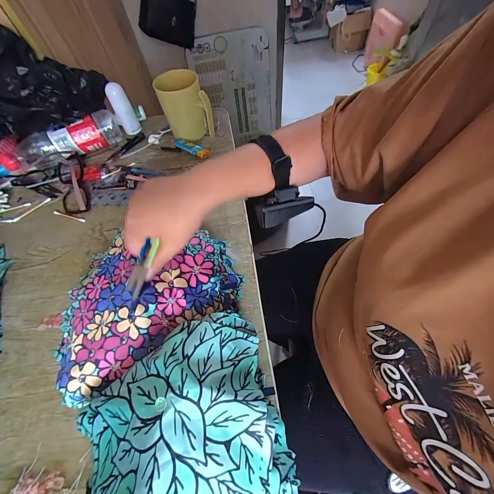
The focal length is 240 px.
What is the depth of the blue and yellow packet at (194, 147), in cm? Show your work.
Endpoints: (174, 140), (208, 156)
Real size ≈ 7.7 cm
Size in the image = √((208 − 174)² + (156 − 140)²) = 38 px
Depth = focal length × real size ÷ size in the image = 240 × 7.7 ÷ 38 = 48.6 cm
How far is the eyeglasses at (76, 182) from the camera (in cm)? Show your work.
Endpoints: (69, 154), (78, 214)
Real size ≈ 11.4 cm
Size in the image = √((78 − 69)² + (214 − 154)²) = 61 px
Depth = focal length × real size ÷ size in the image = 240 × 11.4 ÷ 61 = 44.9 cm
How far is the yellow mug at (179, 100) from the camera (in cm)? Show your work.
Endpoints: (170, 70), (199, 140)
Real size ≈ 15.3 cm
Size in the image = √((199 − 170)² + (140 − 70)²) = 76 px
Depth = focal length × real size ÷ size in the image = 240 × 15.3 ÷ 76 = 48.3 cm
